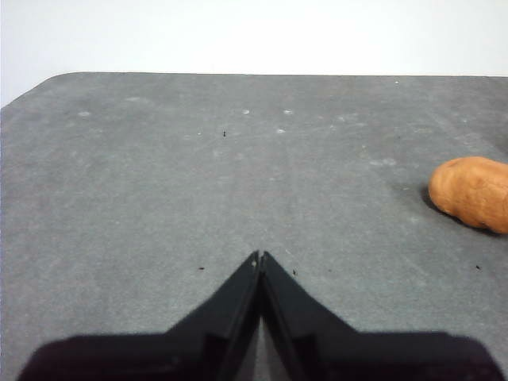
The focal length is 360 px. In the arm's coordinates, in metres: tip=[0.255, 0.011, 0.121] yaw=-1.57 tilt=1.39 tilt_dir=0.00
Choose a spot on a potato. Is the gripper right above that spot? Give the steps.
Potato: at (471, 194)
Where the gripper would land: below the image
Offset right in the image ~ 0.180 m
Offset up in the image ~ 0.162 m
Image right, in the arm's axes = (cos(yaw), sin(yaw)) = (cos(-1.57), sin(-1.57)) = (0.001, -1.000)
Image up, in the arm's axes = (-sin(yaw), cos(yaw)) = (1.000, 0.001)
Move = offset right * image right + offset up * image up = 0.180 * (0.001, -1.000) + 0.162 * (1.000, 0.001) = (0.162, -0.180) m
Target = tip + move = (0.255, 0.011) + (0.162, -0.180) = (0.417, -0.169) m
Length of the move = sqrt(0.162**2 + (-0.180)**2) = 0.242 m
Lined up (within 0.02 m)? 0.242 >= 0.02, so no
